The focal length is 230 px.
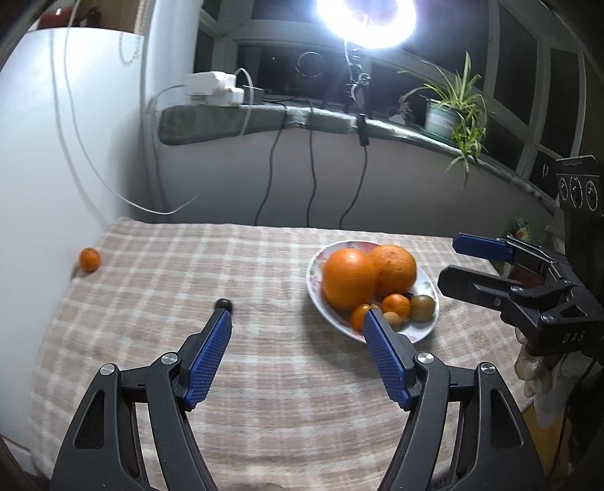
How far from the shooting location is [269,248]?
0.36 meters

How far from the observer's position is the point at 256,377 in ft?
0.65

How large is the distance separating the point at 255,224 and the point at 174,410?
1.716 feet

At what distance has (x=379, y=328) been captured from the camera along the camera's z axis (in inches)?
3.84

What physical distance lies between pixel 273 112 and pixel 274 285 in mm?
339

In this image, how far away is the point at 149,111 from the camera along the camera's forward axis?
377 millimetres

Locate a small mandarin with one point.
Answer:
(90, 259)

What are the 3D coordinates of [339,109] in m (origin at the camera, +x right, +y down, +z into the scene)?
(0.099, -0.334, 0.471)

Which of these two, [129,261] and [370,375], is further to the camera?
[129,261]

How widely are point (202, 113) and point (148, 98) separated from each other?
156 mm

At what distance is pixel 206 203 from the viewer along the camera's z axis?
516mm

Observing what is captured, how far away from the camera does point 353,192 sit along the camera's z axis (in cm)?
51.8

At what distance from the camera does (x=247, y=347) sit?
22.6 centimetres

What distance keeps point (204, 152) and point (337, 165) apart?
0.29m

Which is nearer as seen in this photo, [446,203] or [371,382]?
[371,382]

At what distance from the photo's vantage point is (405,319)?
0.806 ft

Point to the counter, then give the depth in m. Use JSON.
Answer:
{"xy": [264, 397], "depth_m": 0.184}

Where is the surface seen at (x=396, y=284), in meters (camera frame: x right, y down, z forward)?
(0.120, 0.041, 0.263)
